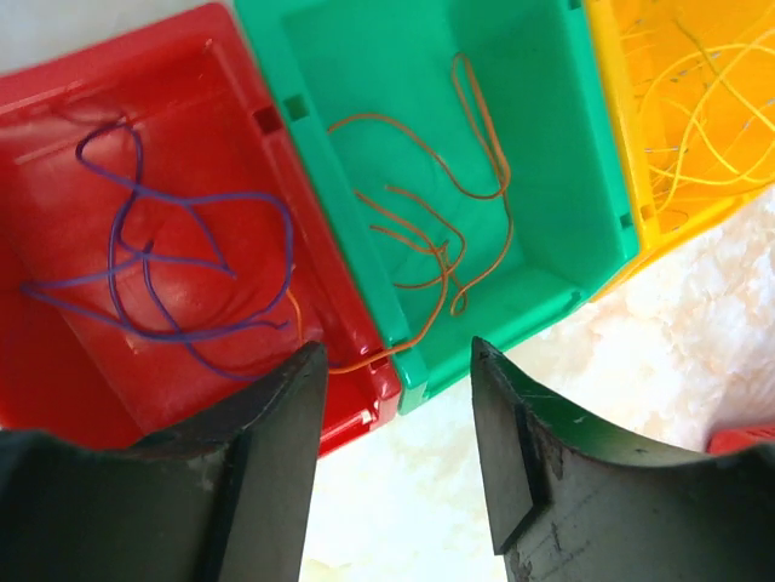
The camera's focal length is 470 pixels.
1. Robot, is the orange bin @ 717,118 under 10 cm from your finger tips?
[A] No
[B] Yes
[A] No
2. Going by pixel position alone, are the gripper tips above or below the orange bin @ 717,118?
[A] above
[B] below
[B] below
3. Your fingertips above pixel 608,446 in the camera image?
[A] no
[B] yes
[B] yes
